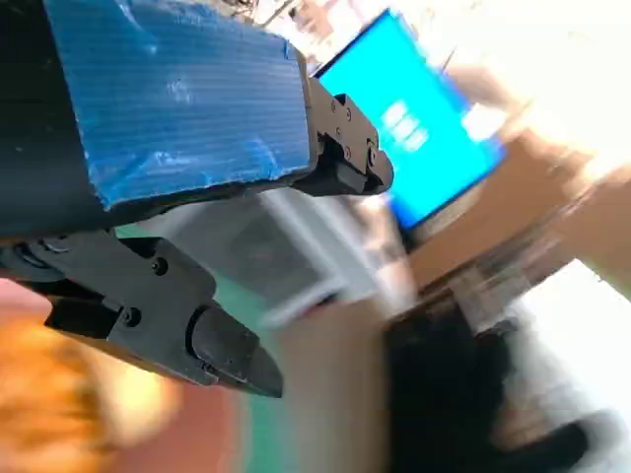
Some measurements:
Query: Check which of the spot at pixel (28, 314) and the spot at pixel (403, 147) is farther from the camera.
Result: the spot at pixel (403, 147)
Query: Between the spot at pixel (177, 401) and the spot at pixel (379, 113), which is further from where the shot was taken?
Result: the spot at pixel (379, 113)
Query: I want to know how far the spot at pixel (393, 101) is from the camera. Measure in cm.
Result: 115.3cm
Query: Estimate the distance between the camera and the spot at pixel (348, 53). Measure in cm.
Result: 110.0cm
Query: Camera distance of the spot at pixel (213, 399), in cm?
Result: 28.5cm
